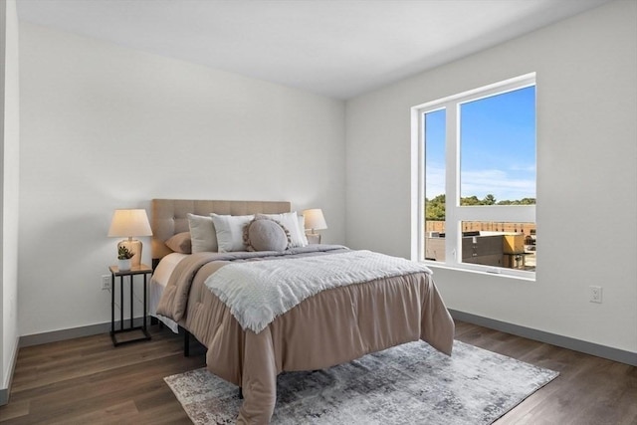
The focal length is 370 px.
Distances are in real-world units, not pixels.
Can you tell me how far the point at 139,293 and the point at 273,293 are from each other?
7.05ft

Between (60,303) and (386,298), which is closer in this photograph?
(386,298)

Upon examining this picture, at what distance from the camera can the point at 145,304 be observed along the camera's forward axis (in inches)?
131

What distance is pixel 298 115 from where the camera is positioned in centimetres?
473

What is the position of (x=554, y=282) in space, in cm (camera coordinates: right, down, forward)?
(197, 58, 309)

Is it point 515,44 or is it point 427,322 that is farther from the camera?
point 515,44

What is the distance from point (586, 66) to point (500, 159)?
3.38 feet

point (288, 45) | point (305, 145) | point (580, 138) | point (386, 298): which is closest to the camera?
point (386, 298)

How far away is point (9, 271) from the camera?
94.2 inches

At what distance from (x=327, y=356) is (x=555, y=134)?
2617 mm

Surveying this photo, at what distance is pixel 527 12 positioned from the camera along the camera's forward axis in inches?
113

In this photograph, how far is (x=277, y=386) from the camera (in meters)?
2.28

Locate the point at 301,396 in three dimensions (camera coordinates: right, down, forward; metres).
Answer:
(-0.10, 1.07, 2.15)

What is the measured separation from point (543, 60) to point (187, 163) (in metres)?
3.45

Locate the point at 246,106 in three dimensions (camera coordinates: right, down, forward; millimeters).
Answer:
(-835, -1232, 4273)

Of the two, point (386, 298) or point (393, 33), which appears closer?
point (386, 298)

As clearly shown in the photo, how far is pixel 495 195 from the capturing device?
3.66 metres

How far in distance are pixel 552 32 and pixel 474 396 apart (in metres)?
2.94

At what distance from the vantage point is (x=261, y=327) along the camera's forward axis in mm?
1871

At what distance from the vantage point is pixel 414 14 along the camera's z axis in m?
2.91

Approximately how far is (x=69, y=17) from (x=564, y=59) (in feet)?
13.2

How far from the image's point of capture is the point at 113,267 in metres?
3.24

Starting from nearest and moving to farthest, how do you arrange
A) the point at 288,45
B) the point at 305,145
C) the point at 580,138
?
the point at 580,138 < the point at 288,45 < the point at 305,145
